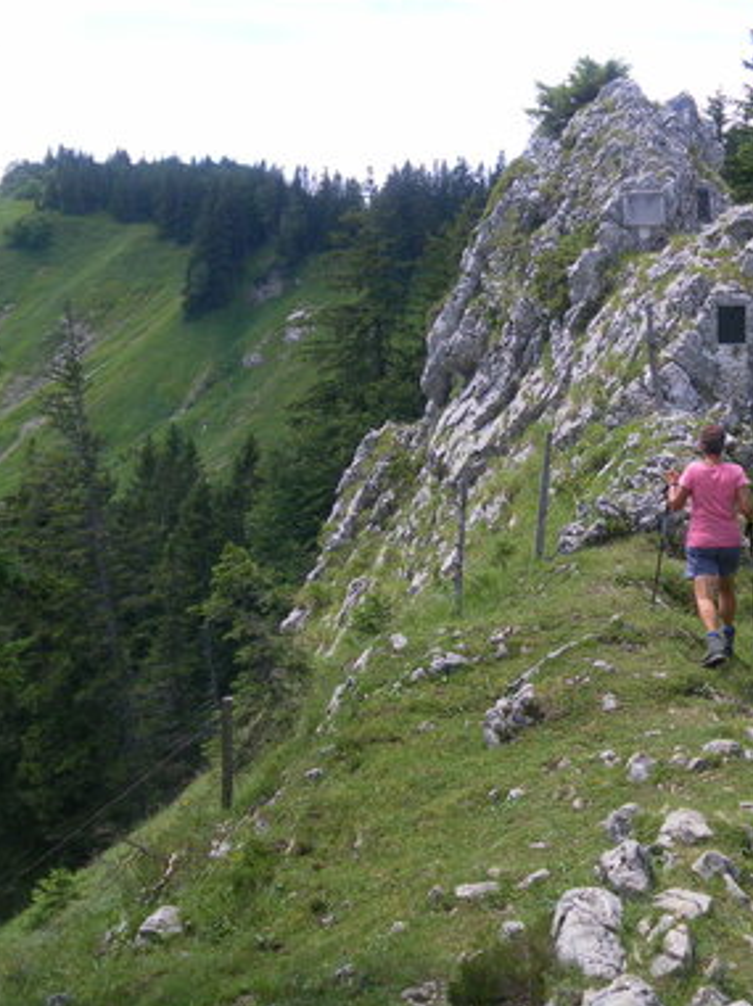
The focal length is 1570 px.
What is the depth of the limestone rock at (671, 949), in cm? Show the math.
Edges: (674, 920), (674, 975)
Real size ≈ 18.9 cm
Size in the image = 975 - 920 = 55 px
Depth = focal length × real size / size in the image = 1570 × 18.9 / 55 = 539.5 cm
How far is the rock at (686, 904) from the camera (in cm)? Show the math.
Edges: (654, 897), (710, 909)
Real size ≈ 21.2 cm
Size in the image = √((710 - 654)² + (909 - 897)²) = 57 px
Depth = focal length × real size / size in the image = 1570 × 21.2 / 57 = 583.9 cm
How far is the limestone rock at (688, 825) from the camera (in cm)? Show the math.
Edges: (658, 833), (713, 833)
Real size ≈ 23.1 cm
Size in the image = 713 - 658 = 55 px
Depth = focal length × real size / size in the image = 1570 × 23.1 / 55 = 659.4 cm
